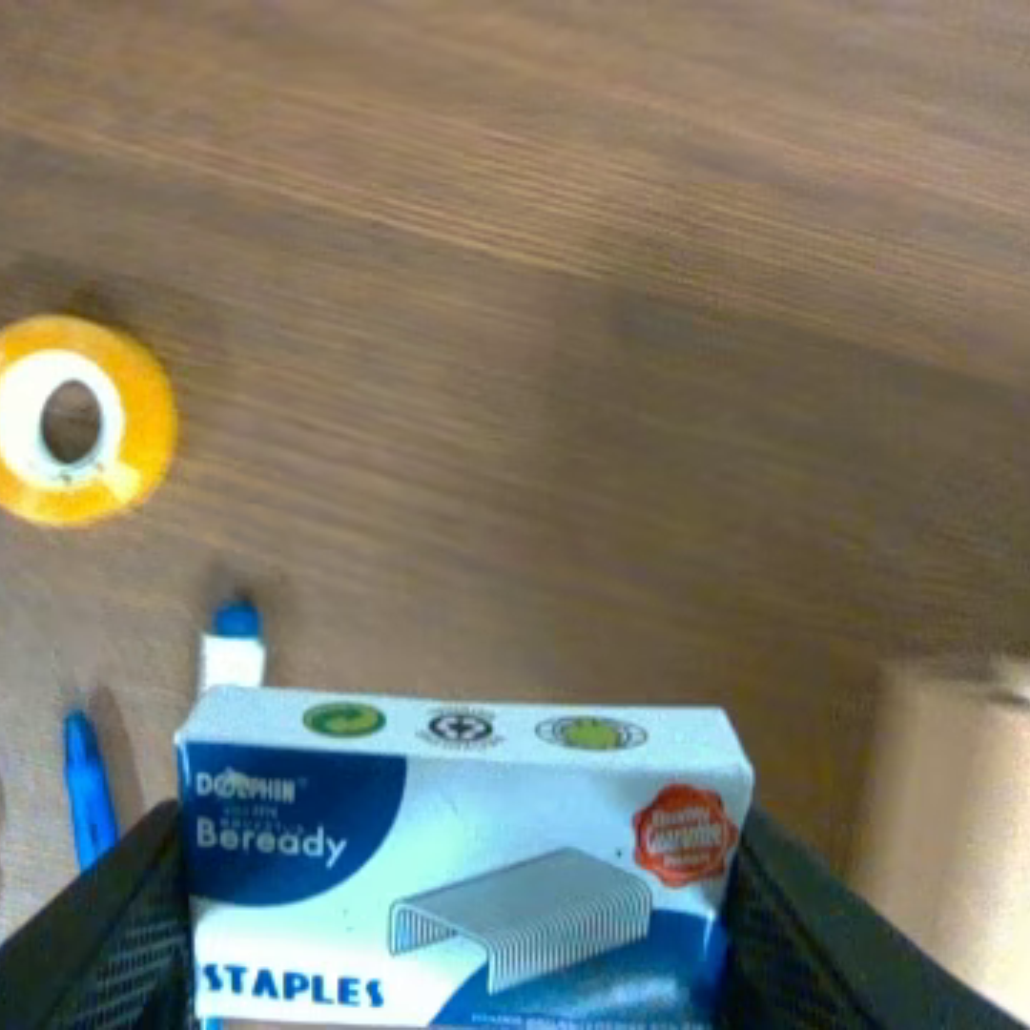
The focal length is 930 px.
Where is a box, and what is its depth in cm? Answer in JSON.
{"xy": [459, 856], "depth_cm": 8.2}
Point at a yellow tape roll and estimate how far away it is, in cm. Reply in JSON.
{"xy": [52, 353], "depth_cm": 24.4}
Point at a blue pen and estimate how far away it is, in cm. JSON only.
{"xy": [84, 773], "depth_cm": 26.7}
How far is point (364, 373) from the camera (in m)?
0.264
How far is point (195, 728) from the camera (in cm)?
8.4
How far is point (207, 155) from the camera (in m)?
0.259
